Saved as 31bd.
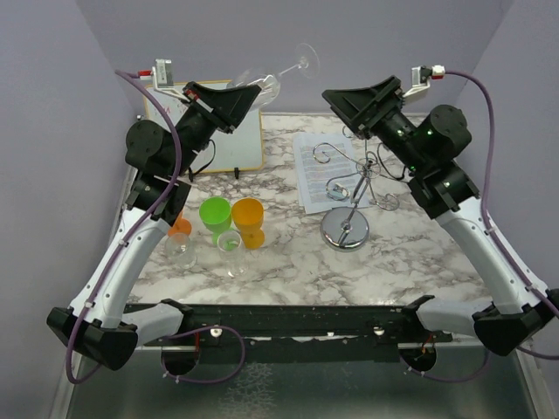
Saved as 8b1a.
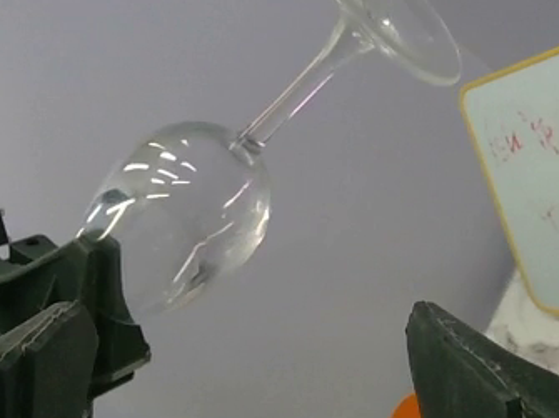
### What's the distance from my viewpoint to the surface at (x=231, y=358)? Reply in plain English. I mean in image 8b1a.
Roughly 31.6 inches from the viewpoint.

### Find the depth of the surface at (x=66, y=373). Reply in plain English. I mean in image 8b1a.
I'd say 5.0 inches.

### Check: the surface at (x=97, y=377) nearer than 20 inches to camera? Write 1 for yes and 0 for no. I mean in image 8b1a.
1

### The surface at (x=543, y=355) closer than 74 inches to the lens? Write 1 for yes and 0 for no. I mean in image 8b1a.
1

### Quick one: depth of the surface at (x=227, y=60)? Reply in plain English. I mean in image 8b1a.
The surface at (x=227, y=60) sits about 32.0 inches away.

